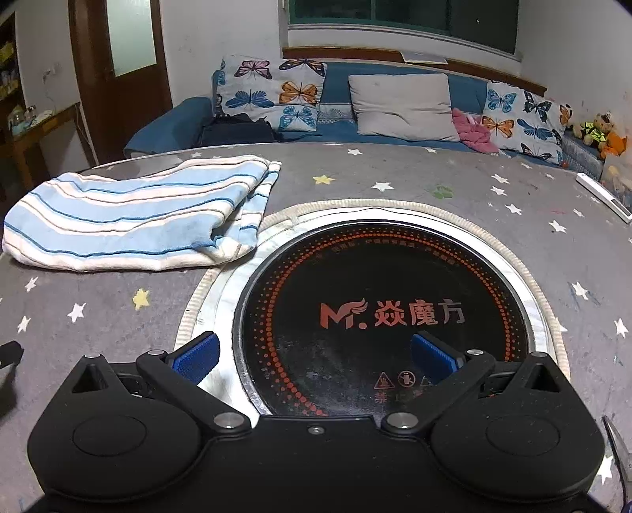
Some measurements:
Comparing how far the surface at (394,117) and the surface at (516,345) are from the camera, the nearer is the surface at (516,345).
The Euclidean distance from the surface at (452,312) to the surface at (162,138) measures 128.8 centimeters.
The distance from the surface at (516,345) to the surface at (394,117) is 150.8 centimeters.
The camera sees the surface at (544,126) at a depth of 128.7 centimeters.
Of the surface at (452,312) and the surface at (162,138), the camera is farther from the surface at (162,138).
